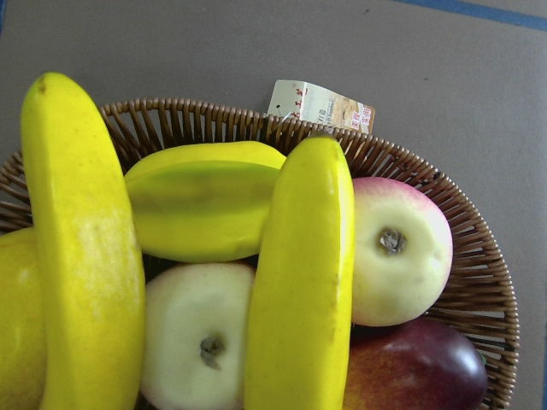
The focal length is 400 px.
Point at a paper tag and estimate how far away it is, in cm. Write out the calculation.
Location: (301, 100)
Opposite edges: (272, 95), (373, 114)
Span in the image = √((373 - 272)² + (114 - 95)²) = 103 px
True span ≈ 7.2 cm
Depth = focal length × true span / span in the image = 400 × 7.2 / 103 = 28.0 cm
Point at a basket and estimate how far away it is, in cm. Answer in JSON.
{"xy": [477, 302], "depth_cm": 24.0}
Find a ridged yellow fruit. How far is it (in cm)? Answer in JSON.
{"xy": [90, 256], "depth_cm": 15.7}
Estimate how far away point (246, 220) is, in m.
0.193
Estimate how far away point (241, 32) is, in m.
0.272
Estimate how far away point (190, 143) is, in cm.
23.4
